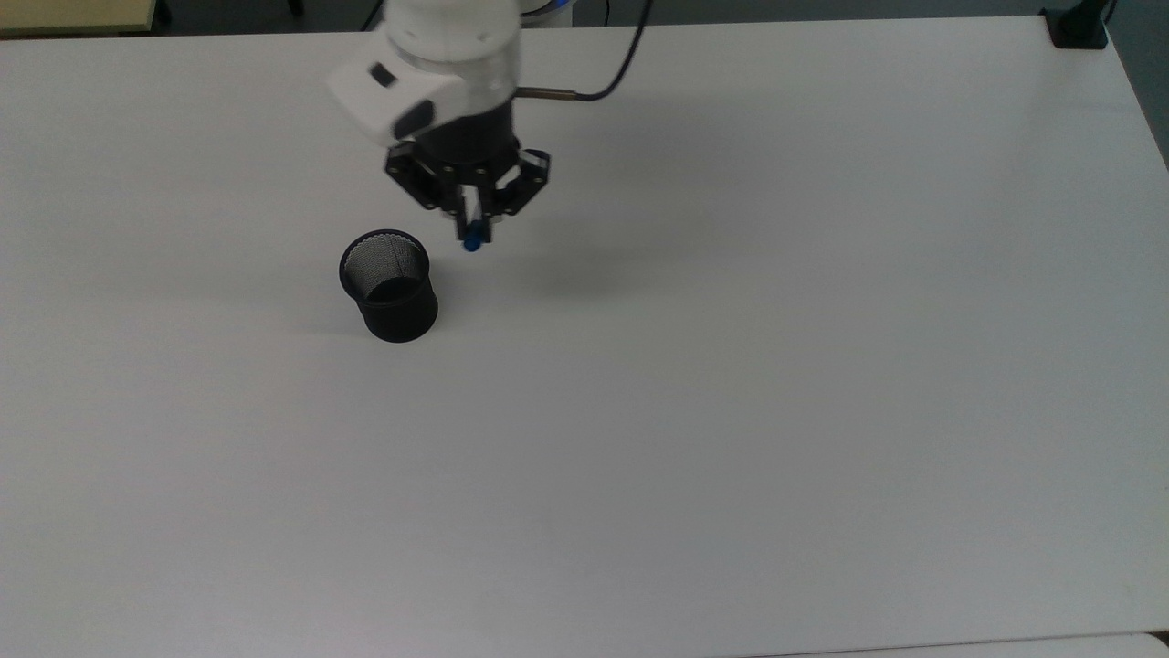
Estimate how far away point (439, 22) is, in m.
0.490
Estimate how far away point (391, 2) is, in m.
0.494
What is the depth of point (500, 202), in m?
0.684
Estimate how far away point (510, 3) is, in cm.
51.6
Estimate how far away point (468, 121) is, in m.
0.567
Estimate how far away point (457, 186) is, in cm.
67.0
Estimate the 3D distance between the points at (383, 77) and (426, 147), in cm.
8.1
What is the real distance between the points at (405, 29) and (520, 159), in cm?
15.9
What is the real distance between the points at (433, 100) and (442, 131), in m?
0.050
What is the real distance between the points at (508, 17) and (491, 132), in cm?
9.1
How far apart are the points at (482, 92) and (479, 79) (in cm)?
1.2
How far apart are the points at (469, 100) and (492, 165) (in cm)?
10.0
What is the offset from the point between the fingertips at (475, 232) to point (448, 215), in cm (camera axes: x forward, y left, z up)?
-2.9, 1.9, 1.2
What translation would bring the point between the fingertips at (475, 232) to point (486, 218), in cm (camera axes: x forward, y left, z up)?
-3.6, -1.4, 0.7
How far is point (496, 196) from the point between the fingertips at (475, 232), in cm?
5.6
